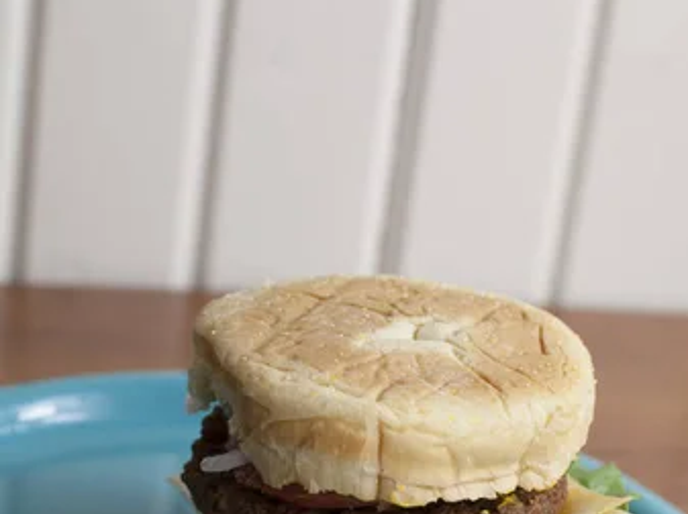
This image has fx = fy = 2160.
Measure longest side of the top bun at column 395, row 386. In centimeters, please. Tell me briefly. Answer: That's around 10.2 cm.
